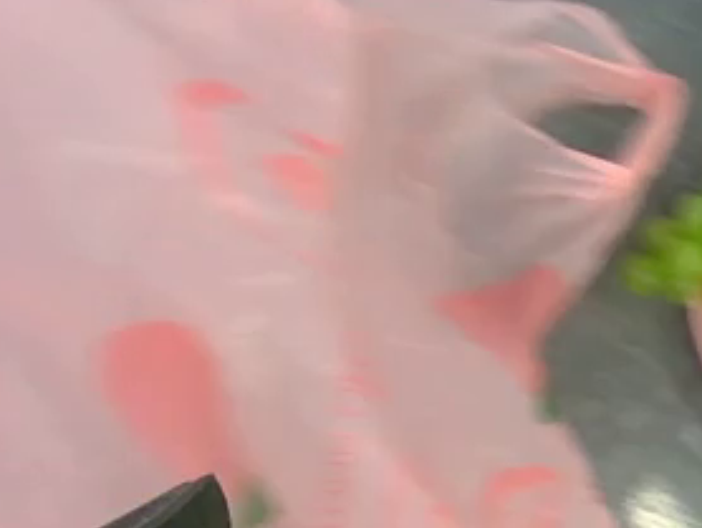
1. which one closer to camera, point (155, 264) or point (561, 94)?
Point (155, 264).
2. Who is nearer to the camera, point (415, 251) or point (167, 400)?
Point (167, 400).
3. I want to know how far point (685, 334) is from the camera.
44.9 centimetres.
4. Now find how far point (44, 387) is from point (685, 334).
27.9 centimetres.
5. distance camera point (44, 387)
33.8 centimetres.
